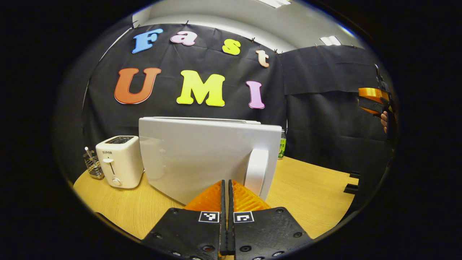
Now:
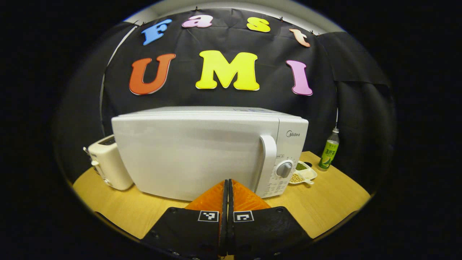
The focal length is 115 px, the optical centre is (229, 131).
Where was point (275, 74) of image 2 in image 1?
[237, 93]
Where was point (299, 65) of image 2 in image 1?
[256, 84]
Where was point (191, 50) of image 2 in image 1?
[174, 67]
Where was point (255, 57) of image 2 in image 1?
[223, 78]
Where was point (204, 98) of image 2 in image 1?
[182, 111]
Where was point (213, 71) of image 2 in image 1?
[190, 89]
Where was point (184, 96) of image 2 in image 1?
[166, 109]
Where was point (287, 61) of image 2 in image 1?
[247, 82]
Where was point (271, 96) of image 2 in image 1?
[233, 110]
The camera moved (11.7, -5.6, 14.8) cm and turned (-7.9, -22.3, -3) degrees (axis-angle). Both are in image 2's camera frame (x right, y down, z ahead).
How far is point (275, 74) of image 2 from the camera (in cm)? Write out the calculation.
Match in image 1: (237, 93)
Lens distortion: too large to triangulate
Depth by eye ≈ 55.0 cm
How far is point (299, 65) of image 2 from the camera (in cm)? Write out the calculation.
Match in image 1: (256, 84)
Lens distortion: too large to triangulate
Depth by eye ≈ 53.1 cm
